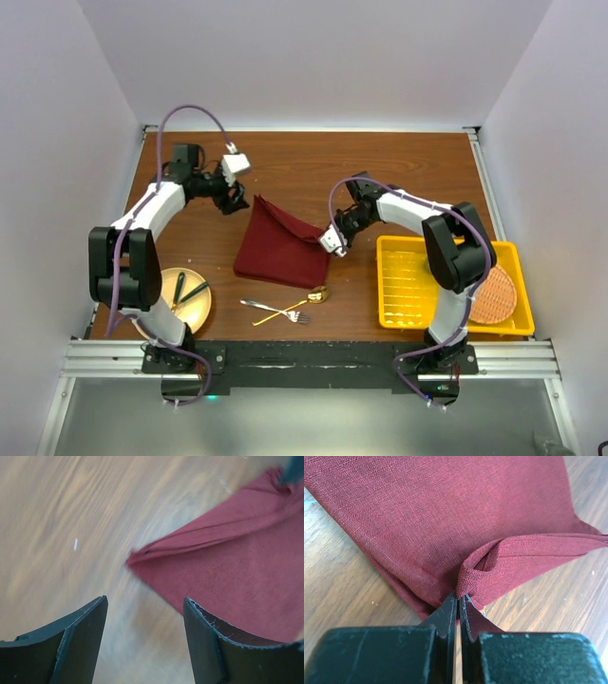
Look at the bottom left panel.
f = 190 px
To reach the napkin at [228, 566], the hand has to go right.
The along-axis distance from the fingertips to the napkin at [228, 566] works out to 9.7 centimetres.
